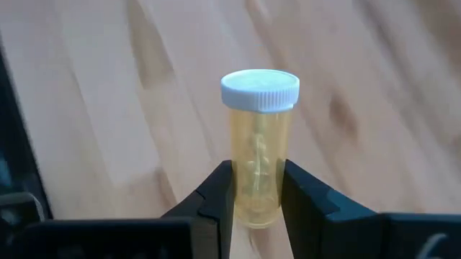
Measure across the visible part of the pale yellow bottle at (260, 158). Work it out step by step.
Actual size: about 6.5 cm
Edges: (260, 69), (260, 227)
Size in the image = 227 - 69 = 158 px
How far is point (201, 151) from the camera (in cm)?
18.9
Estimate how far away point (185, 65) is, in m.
0.200
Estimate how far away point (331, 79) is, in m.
0.199
